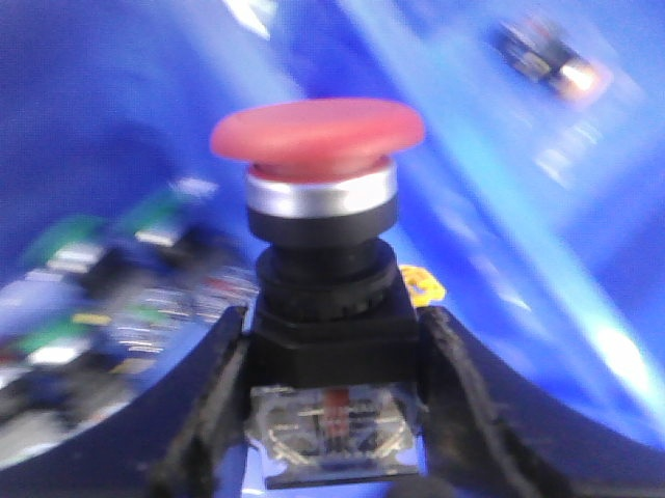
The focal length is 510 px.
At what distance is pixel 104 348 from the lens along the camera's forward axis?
247 mm

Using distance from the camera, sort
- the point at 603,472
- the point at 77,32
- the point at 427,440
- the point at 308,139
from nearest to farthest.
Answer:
1. the point at 603,472
2. the point at 308,139
3. the point at 427,440
4. the point at 77,32

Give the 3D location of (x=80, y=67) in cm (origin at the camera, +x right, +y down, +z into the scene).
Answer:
(-11.1, -6.9, 22.5)

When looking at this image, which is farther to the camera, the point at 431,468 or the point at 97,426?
the point at 431,468

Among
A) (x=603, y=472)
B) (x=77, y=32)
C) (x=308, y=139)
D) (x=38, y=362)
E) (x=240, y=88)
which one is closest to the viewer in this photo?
(x=603, y=472)

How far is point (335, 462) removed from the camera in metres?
0.11

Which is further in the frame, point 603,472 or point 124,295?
point 124,295

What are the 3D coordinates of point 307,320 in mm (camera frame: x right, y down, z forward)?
(-5, 19, 101)

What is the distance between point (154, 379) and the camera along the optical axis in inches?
9.88

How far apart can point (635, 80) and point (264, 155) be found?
444 millimetres

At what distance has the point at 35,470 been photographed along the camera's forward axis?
2.41 inches

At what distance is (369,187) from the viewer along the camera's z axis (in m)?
0.09

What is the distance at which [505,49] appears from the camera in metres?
0.39

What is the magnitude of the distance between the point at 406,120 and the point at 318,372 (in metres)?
0.05

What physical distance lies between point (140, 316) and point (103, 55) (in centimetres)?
12.4

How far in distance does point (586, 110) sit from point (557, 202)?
0.08 m

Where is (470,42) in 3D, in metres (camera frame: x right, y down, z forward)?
(0.102, -0.138, 0.383)

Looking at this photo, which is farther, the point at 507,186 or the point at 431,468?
the point at 507,186

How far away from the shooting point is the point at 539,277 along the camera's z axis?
16.7cm

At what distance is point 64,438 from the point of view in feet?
0.75

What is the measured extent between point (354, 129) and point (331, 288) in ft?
0.10

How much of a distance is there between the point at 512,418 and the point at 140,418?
0.172 feet

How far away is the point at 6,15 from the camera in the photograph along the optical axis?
0.18 metres
